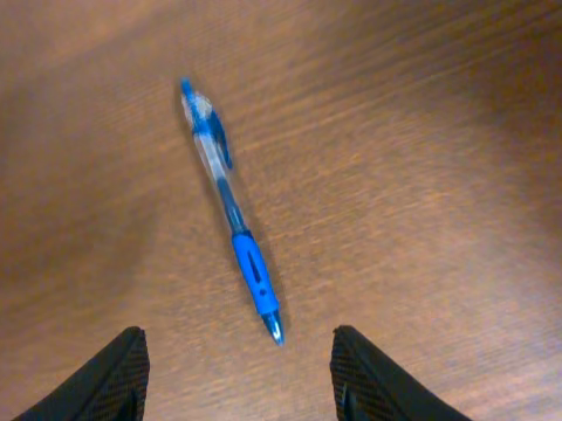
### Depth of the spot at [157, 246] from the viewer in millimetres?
206 mm

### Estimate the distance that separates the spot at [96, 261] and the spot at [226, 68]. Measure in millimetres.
132 mm

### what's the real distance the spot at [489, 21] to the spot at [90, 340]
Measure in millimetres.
266 mm

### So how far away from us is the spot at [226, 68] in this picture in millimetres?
207 mm

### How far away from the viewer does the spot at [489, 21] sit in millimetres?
190 mm

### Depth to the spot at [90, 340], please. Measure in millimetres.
207 mm

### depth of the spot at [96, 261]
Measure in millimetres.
210 mm

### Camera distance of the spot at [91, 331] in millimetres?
208 mm

